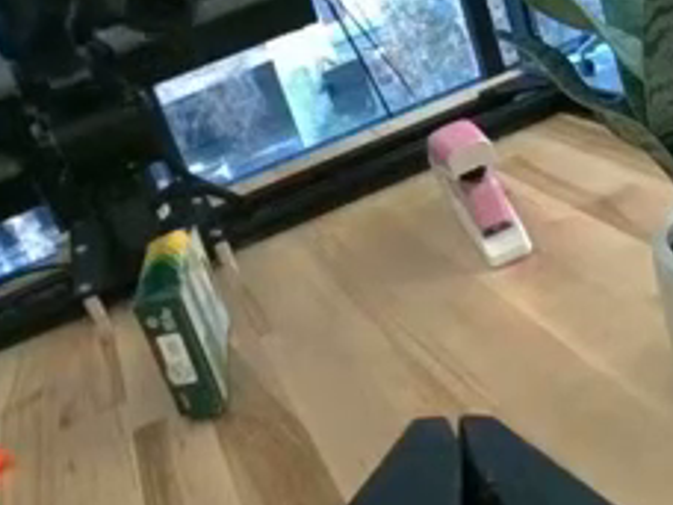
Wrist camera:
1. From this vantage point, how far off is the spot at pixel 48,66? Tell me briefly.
About 67.6 cm from the camera.
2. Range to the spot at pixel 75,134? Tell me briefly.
Somewhere near 69.1 cm.
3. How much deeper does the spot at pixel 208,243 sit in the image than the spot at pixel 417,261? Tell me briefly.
11.9 cm more distance.
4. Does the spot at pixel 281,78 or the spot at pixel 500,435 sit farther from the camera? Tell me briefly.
The spot at pixel 281,78.
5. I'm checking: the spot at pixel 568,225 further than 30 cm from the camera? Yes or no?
Yes.
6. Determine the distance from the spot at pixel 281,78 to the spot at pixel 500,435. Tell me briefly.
Just about 372.0 cm.
